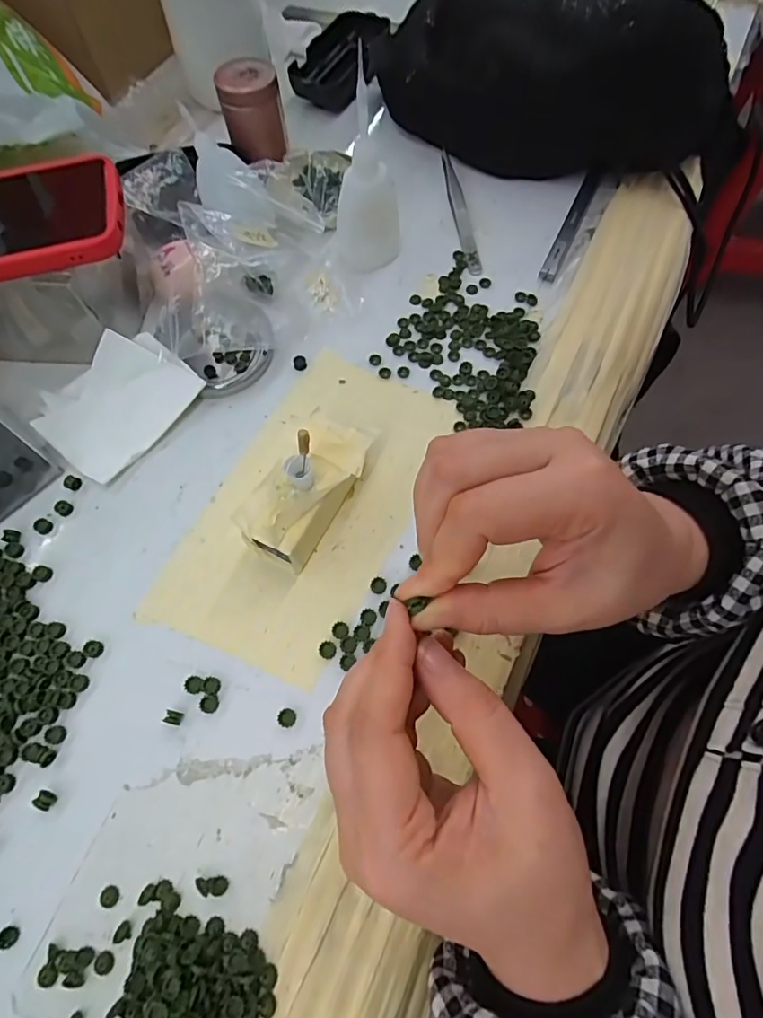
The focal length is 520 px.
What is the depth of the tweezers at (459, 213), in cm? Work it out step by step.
Opposite edges: (444, 151), (477, 275)
Real size across the view ≈ 9.8 cm
Apparent size = √((477 - 444)² + (275 - 151)²) = 128 px
Depth = focal length · real size / apparent size = 520 · 9.8 / 128 = 39.8 cm
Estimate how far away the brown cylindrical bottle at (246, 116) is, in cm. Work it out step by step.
Opposite edges: (240, 58), (265, 160)
Real size across the view ≈ 7.9 cm
Apparent size = √((265 - 240)² + (160 - 58)²) = 105 px
Depth = focal length · real size / apparent size = 520 · 7.9 / 105 = 39.1 cm
